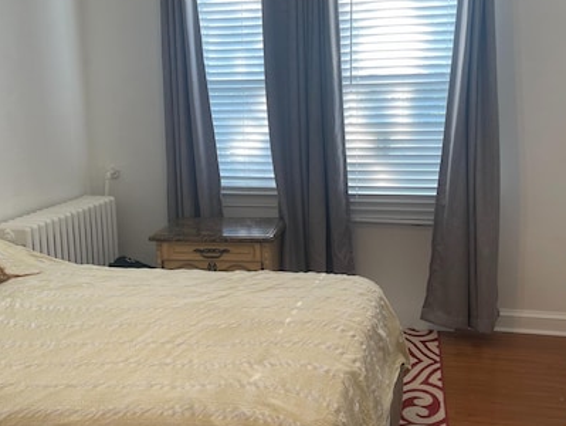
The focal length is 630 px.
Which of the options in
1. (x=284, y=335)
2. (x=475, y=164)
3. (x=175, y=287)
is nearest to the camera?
(x=284, y=335)

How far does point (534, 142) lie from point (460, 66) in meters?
0.62

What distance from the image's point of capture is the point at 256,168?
3.94 m

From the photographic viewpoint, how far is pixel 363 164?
381 centimetres

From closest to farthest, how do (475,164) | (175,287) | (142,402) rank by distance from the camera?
(142,402)
(175,287)
(475,164)

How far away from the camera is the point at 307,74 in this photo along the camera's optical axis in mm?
3609

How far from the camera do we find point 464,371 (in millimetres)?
3306

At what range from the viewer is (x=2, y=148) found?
10.8 ft

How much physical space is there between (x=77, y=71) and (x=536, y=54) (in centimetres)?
277

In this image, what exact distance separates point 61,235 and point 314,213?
1.42 meters

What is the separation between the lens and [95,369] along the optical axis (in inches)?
69.9

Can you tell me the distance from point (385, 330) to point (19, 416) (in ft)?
4.17

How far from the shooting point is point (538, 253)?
3692 mm

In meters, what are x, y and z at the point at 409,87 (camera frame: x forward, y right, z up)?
(3.66, 0.73, 0.73)

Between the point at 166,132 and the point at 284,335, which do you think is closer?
the point at 284,335

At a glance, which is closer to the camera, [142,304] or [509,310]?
[142,304]

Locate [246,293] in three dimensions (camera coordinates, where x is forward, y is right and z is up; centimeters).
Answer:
(239, -14, -30)

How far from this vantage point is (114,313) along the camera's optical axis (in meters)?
2.22

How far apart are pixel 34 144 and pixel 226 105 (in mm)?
1154

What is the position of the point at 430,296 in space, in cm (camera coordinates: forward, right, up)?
(371, 85, -48)

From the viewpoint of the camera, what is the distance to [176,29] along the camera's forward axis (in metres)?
3.71

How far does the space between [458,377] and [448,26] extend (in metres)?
1.89
